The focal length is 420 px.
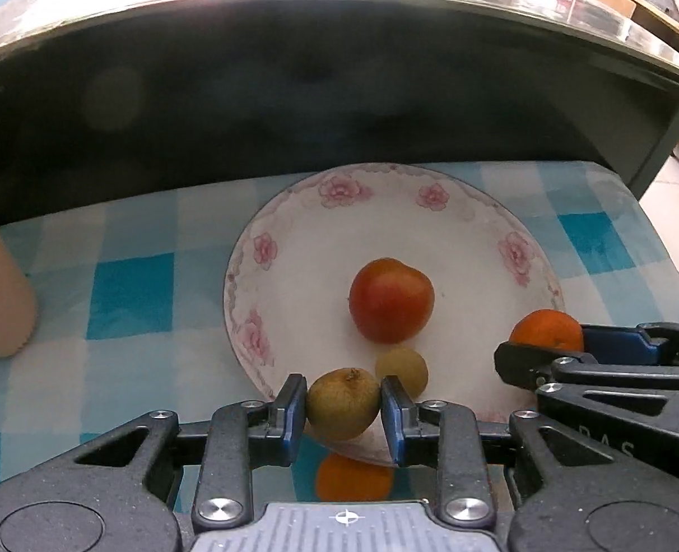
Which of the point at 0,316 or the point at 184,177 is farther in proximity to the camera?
the point at 184,177

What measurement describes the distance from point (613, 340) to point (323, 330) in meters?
0.144

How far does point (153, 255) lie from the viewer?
0.247 meters

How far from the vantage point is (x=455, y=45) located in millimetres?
213

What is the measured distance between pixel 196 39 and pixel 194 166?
9.4 cm

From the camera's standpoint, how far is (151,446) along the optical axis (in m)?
0.079

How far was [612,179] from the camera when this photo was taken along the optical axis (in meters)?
0.322

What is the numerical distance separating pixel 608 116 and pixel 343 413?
32.1cm

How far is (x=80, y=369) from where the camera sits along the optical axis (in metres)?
0.198

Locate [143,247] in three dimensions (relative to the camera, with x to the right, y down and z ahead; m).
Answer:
(-0.126, -0.019, 0.249)

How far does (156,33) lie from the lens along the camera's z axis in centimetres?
17.2

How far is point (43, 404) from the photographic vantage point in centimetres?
18.2

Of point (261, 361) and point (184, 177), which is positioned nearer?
point (261, 361)

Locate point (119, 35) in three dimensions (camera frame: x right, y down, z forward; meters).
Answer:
(-0.112, -0.123, 0.166)

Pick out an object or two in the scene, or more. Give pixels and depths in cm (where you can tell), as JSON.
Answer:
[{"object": "orange tangerine", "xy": [547, 329], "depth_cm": 16.4}, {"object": "red tomato", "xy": [391, 300], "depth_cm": 19.5}, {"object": "dark table", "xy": [325, 23], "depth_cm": 19.0}, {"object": "small yellow-brown longan", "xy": [402, 369]}]

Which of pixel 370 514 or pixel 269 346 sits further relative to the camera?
pixel 269 346

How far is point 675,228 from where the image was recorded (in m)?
0.772

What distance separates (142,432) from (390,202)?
0.210 meters
